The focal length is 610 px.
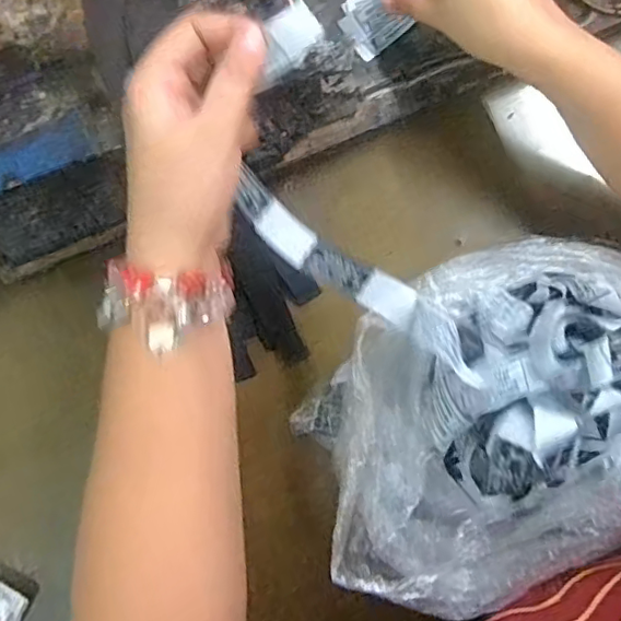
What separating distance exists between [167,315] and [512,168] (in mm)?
262

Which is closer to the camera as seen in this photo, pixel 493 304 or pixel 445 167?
pixel 493 304

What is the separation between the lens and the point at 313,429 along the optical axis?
0.399 metres

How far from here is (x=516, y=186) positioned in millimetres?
408

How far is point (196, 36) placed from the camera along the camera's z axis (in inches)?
10.72

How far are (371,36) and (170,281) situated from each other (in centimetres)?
23.2

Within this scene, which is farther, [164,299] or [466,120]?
[466,120]

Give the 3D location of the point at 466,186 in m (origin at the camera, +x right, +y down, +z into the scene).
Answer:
(0.109, -0.088, 0.407)

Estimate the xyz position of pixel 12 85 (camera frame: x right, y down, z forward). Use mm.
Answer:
(-200, -155, 415)

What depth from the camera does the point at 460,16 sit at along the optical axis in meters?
0.327

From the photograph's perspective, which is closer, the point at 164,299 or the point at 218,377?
the point at 164,299

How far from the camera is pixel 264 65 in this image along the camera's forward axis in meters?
0.270

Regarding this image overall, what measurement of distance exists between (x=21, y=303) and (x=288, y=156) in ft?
0.775

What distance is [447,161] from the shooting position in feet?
1.332

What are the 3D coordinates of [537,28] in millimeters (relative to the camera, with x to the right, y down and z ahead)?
(127, -158, 311)

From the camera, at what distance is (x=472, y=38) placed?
32.8 cm

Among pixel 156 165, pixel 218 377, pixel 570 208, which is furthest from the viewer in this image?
pixel 570 208

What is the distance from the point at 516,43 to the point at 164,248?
22.2 centimetres

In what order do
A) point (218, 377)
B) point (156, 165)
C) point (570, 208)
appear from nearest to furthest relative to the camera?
1. point (156, 165)
2. point (218, 377)
3. point (570, 208)

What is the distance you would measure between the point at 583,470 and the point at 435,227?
0.604ft

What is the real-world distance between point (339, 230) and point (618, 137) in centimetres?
19.5

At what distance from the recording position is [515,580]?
0.320 m

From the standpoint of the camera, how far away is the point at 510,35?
1.041 feet
